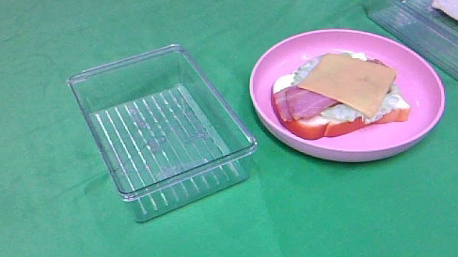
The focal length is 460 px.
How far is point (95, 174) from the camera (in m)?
0.47
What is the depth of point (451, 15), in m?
0.64
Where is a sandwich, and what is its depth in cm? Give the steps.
Location: (338, 94)
Endpoints: (273, 108), (393, 81)
Size in pixels = √((393 − 273)² + (108 − 81)²) = 123 px
Real size ≈ 13.6 cm
Distance from the camera = focal length × real size / size in pixels = 460 × 13.6 / 123 = 50.9 cm
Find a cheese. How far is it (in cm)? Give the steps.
Location: (359, 83)
Endpoints: (317, 65), (385, 95)
Size in pixels = √((385 − 317)² + (95 − 65)²) = 74 px
Real size ≈ 8.5 cm
Distance from the camera = focal length × real size / size in pixels = 460 × 8.5 / 74 = 52.8 cm
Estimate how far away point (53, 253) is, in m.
0.41
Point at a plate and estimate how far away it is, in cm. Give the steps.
Location: (380, 141)
Endpoints: (250, 95), (444, 95)
Size in pixels = 444 − 250 = 194 px
Real size ≈ 20.7 cm
Distance from the camera = focal length × real size / size in pixels = 460 × 20.7 / 194 = 49.1 cm
